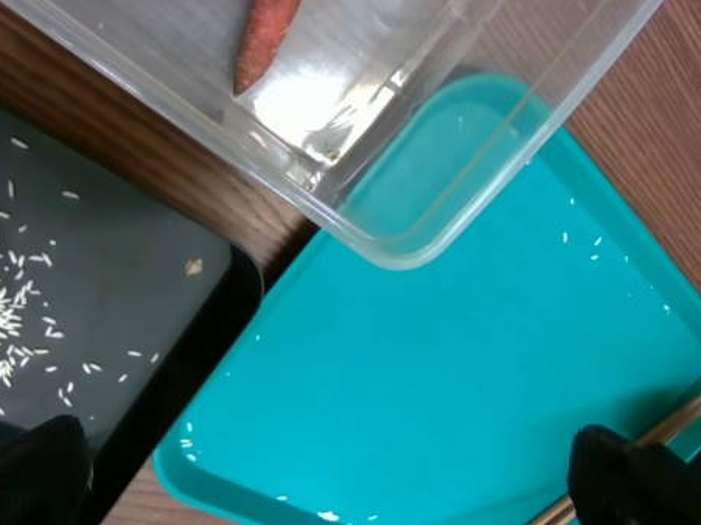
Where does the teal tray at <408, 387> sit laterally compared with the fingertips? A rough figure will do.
51 millimeters to the right
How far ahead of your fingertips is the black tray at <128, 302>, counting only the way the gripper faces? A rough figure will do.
150 millimeters
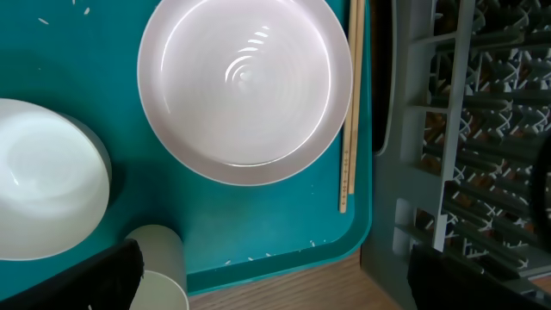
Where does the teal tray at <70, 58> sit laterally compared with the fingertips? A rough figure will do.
166 millimeters to the left
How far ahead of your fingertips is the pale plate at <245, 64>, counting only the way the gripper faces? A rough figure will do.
193 millimeters
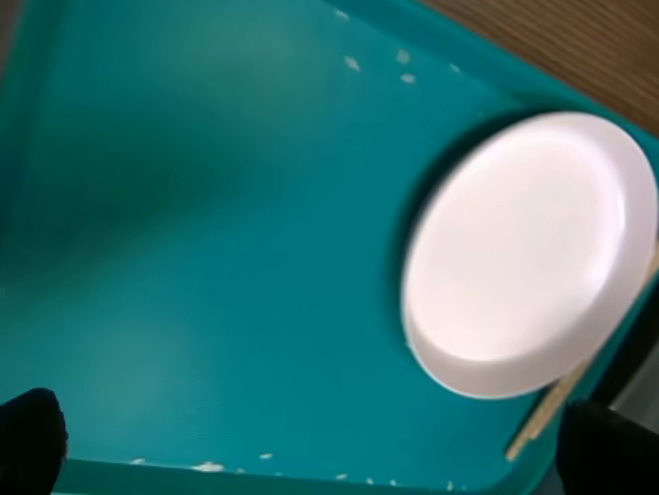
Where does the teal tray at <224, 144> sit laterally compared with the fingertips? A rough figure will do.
43 millimeters to the left
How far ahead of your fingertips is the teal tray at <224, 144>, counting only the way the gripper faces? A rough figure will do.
175 millimeters
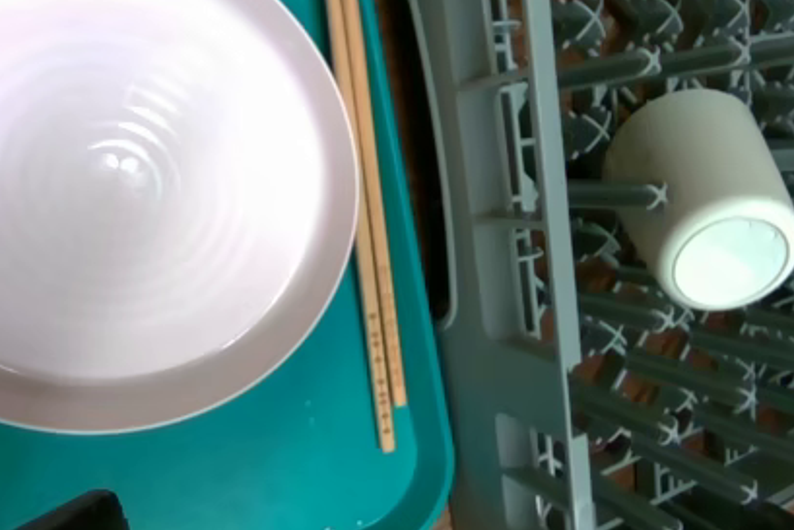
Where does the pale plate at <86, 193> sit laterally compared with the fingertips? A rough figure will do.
130 millimeters to the left
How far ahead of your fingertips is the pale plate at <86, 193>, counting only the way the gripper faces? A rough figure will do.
161 millimeters
